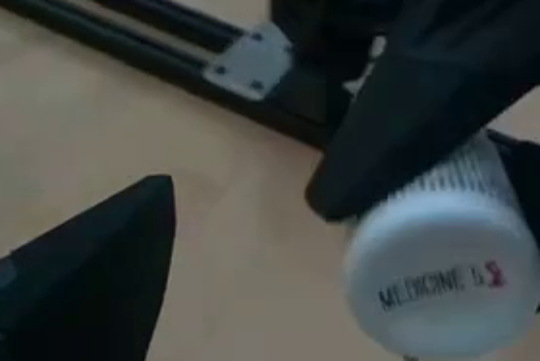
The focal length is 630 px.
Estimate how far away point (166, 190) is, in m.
0.103
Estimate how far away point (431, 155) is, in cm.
11.1
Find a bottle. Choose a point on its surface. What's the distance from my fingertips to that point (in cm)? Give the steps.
Where the fingertips would meet: pixel (358, 205), depth ~ 11.0 cm
Bottle: pixel (442, 267), depth ~ 10.8 cm
Forward = object depth - fingertip depth = 10.8 - 11.0 = -0.2 cm
Right of the fingertips ~ 1.5 cm
Down from the fingertips ~ 1.1 cm
Straight-line distance = sqrt(forward**2 + right**2 + down**2) = sqrt((-0.2)**2 + 1.5**2 + 1.1**2) = 1.9 cm
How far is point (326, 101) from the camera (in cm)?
45.0
